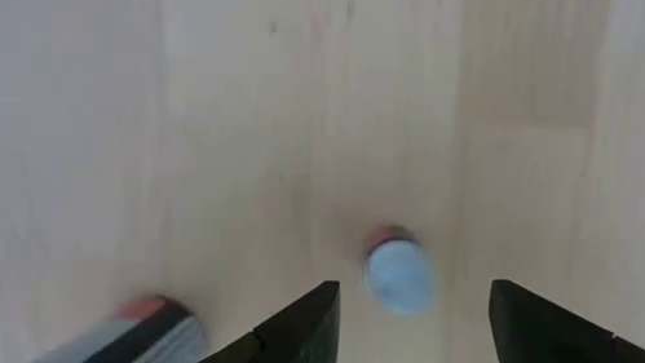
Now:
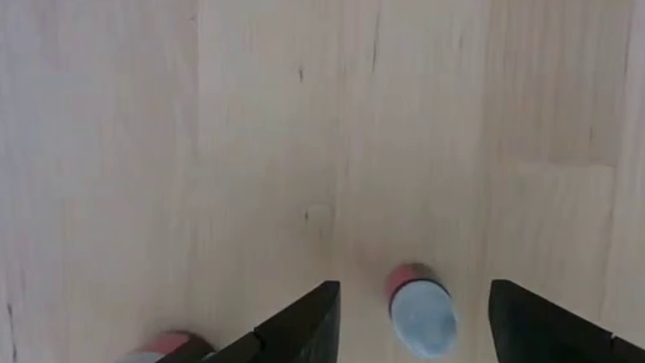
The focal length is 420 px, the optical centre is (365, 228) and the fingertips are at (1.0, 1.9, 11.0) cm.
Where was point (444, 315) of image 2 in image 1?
[419, 273]
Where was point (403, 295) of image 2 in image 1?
[380, 255]
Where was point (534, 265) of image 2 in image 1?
[506, 227]
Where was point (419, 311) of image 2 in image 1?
[396, 270]
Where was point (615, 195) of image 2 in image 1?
[586, 157]
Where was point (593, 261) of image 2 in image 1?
[563, 223]
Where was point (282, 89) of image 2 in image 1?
[256, 51]
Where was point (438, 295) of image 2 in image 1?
[414, 253]
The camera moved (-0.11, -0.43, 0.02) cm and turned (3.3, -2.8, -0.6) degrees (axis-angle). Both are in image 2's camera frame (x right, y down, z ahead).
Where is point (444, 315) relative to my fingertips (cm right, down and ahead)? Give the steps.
Same point in image 1: (419, 273)
Lens distortion: small, but the point shifts too little to triangulate reliably
Estimated depth ≈ 10.5 cm
Right of the camera = (x − centre x) × depth / focal length = (444 − 365) × 10.5 / 420 = 2.0 cm
Down from the camera = (y − centre y) × depth / focal length = (315 − 228) × 10.5 / 420 = 2.2 cm
Offset = (right, down, depth) − fingertips = (2.0, 2.2, 10.5) − (1.0, 1.9, 11.0) = (1.0, 0.3, -0.5) cm
Between the fingers? yes
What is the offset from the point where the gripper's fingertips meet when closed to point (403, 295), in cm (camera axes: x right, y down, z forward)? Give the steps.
Same point in image 1: (380, 255)
Lens distortion: small
Without the rotation = (380, 255) rotated by (-3.3, 2.8, 0.6) degrees = (400, 280)
Parallax in y = 280 − 295 = -15 px
Pixels from centre = 280 − 228 = 52 px
Depth = (focal length × move down − pixels from centre × move ahead) / parallax = (420 × (-0.43) − 52 × 0.02) / (-15) = (-180.6 − 1.04) / (-15) = -181.64 / (-15) = 12.1 cm
Right of the camera = (x − centre x) × depth / focal length = (403 − 365) × 12.1 / 420 = 1.1 cm
Down from the camera = (y − centre y) × depth / focal length = (295 − 228) × 12.1 / 420 = 1.9 cm
Offset = (right, down, depth) − fingertips = (1.1, 1.9, 12.1) − (1.0, 1.9, 11.0) = (0.1, 0.0, 1.1) cm
Between the fingers? maybe
